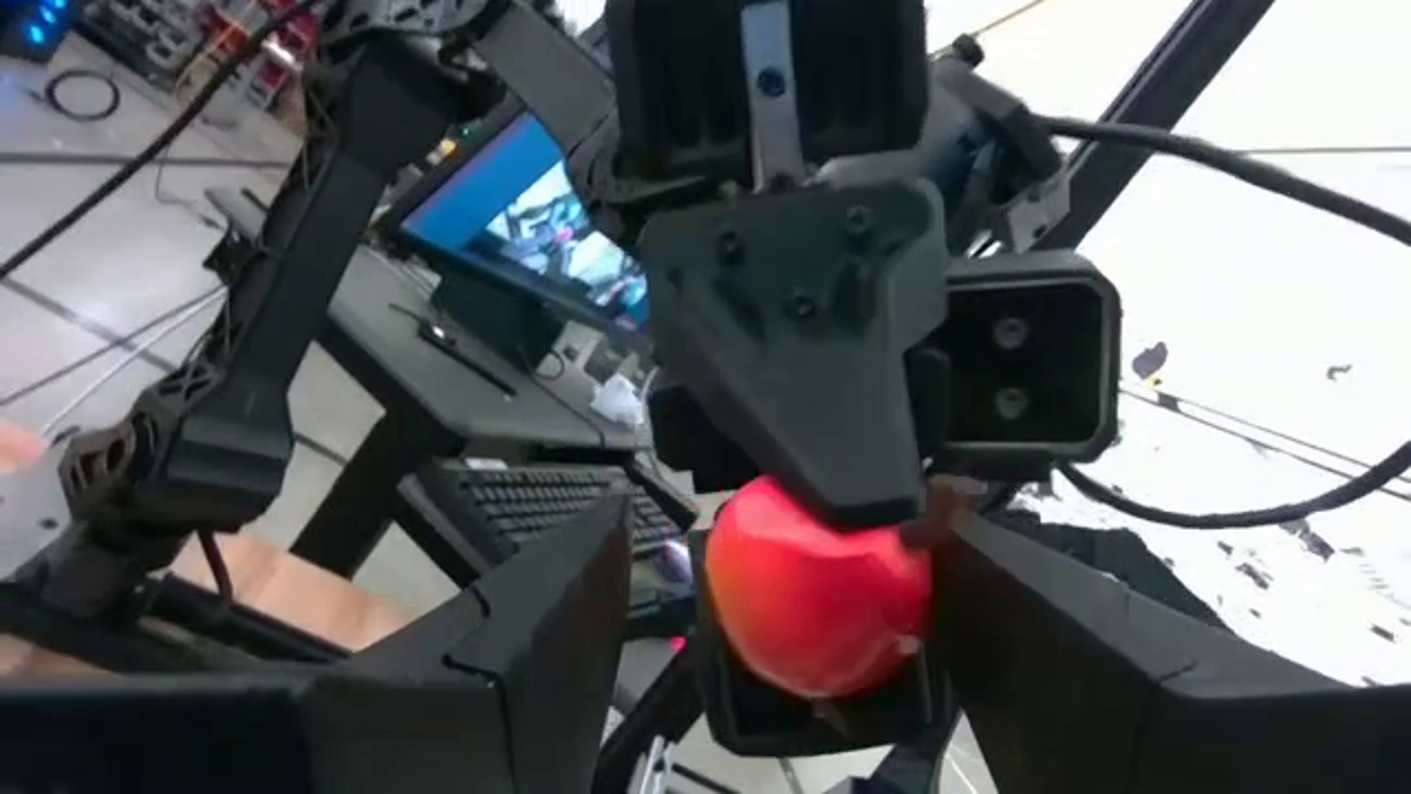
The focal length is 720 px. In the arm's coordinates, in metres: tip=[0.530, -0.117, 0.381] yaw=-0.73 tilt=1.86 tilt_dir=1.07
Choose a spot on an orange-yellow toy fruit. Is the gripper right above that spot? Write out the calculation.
Orange-yellow toy fruit: pixel (821, 592)
Spot straight below the gripper: (777, 528)
Error right in the image ≈ 0.008 m
Error up in the image ≈ -0.013 m
Image right, in the arm's axes = (cos(yaw), sin(yaw)) = (cos(-0.73), sin(-0.73)) = (0.745, -0.667)
Image up, in the arm's axes = (-sin(yaw), cos(yaw)) = (0.667, 0.745)
Move = error right · image right + error up · image up = 0.008 · (0.745, -0.667) + (-0.013) · (0.667, 0.745) = (-0.003, -0.015) m
Goal = tip + move = (0.530, -0.117) + (-0.003, -0.015) = (0.527, -0.132) m
Length of the move = √((-0.003)² + (-0.015)²) = 0.015 m
Lined up (within 0.02 m)? 0.015 < 0.02, so yes
